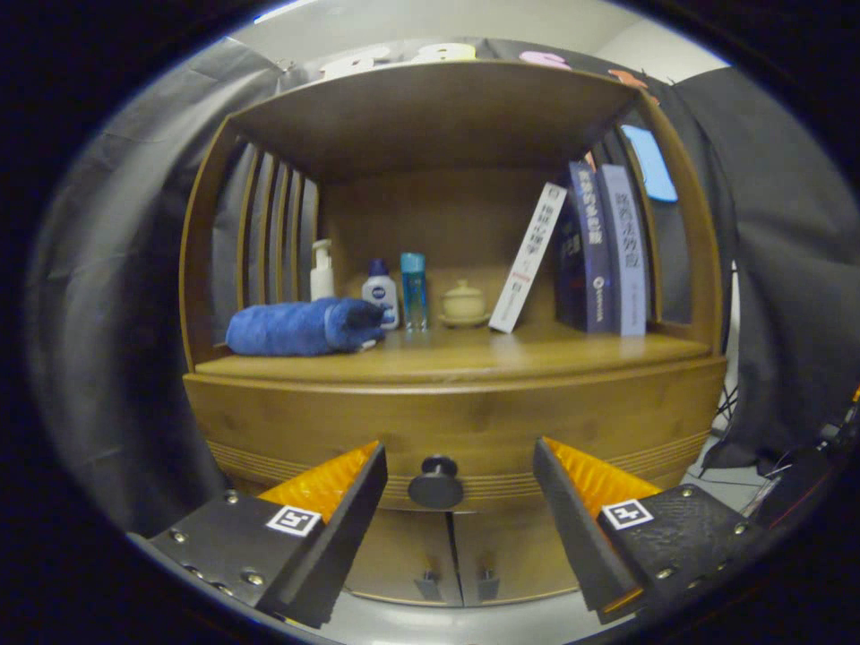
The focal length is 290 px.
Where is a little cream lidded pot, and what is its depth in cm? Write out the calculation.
Location: (463, 303)
Endpoints: (442, 304), (485, 304)
Span in the image = 485 - 442 = 43 px
Physical span ≈ 6.7 cm
Depth = focal length × physical span / span in the image = 290 × 6.7 / 43 = 45.2 cm
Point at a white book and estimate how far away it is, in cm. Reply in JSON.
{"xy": [528, 258], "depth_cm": 37.0}
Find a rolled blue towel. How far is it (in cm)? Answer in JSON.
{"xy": [302, 327], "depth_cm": 26.2}
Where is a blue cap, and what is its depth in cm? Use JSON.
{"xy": [378, 267], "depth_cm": 47.3}
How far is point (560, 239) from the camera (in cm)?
43.0
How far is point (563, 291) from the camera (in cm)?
45.6
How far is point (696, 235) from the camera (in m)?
0.205
